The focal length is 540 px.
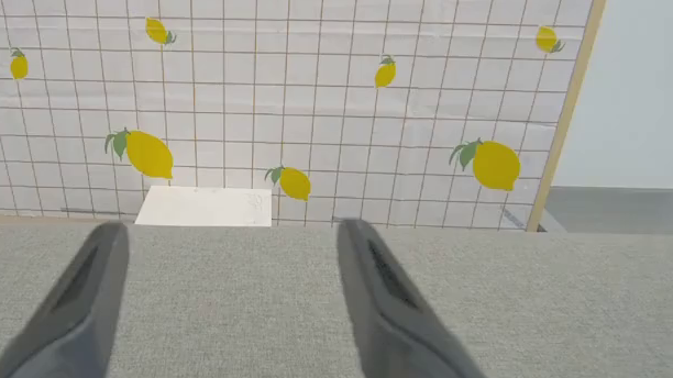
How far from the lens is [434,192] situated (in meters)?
0.988

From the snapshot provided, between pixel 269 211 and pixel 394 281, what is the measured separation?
0.792 meters

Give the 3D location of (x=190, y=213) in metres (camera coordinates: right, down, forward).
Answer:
(-0.237, 0.039, 0.851)

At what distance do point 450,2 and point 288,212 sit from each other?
0.420 metres

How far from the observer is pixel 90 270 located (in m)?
0.086

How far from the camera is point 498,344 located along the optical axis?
1.076ft

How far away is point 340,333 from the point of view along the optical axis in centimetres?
31.7

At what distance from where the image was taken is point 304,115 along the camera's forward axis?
89.3cm

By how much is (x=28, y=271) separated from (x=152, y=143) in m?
0.563

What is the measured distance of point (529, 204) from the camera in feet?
3.338

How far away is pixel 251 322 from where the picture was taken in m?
0.315

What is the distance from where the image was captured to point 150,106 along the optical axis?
84.6 cm

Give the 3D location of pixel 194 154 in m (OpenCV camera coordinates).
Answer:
(-0.244, -0.062, 0.899)

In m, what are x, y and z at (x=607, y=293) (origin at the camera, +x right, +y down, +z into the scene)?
(0.173, 0.069, 0.392)

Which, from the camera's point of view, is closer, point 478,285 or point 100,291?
point 100,291

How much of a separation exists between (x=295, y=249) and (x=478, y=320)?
5.23 inches

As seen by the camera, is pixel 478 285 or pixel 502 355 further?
pixel 478 285

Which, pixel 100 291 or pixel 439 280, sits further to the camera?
pixel 439 280

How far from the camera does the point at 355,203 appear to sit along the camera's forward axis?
97.5cm

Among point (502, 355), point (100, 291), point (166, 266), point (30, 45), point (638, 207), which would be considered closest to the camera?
point (100, 291)

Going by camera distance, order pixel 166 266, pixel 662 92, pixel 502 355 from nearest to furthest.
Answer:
pixel 502 355
pixel 166 266
pixel 662 92

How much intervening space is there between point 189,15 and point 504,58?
0.484m

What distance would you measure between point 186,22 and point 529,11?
0.507m
